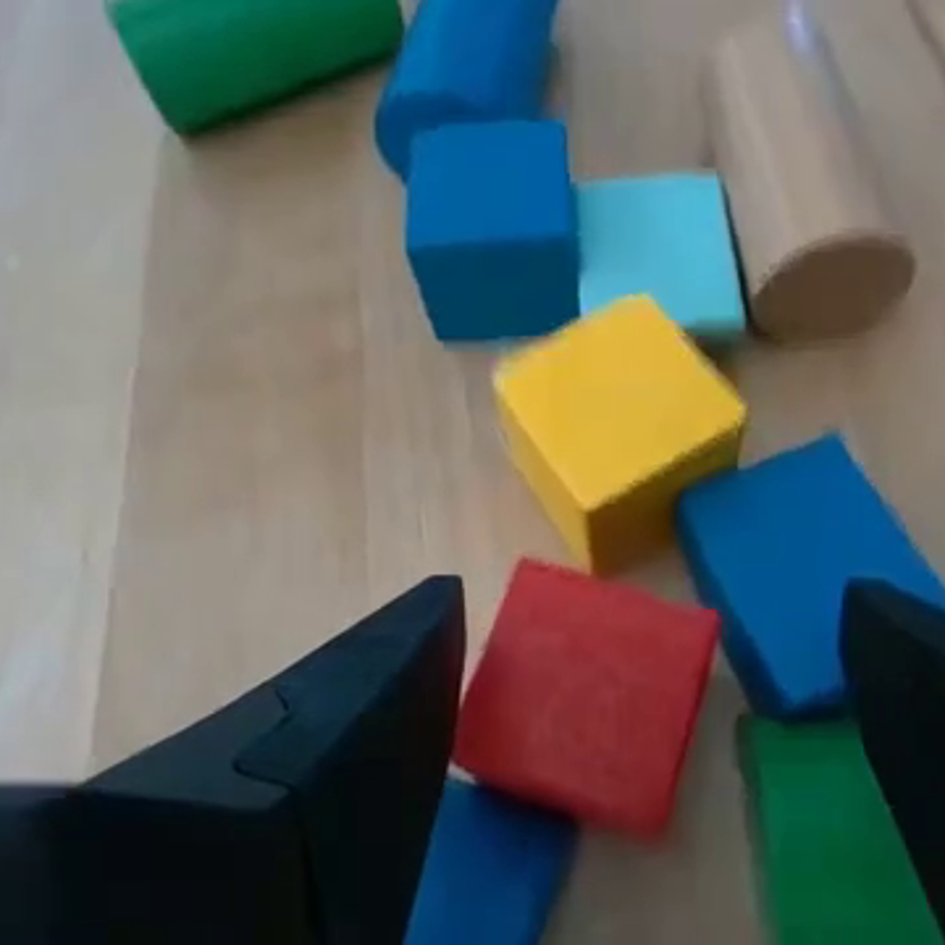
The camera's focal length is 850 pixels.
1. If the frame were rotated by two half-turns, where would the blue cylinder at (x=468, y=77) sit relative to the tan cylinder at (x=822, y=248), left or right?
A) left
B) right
A
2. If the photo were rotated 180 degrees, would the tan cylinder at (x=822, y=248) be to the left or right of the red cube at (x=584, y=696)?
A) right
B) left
B
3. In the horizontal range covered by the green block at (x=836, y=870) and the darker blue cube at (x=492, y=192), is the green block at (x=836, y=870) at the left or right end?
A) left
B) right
B
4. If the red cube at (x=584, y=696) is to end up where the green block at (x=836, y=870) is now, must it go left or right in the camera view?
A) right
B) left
A
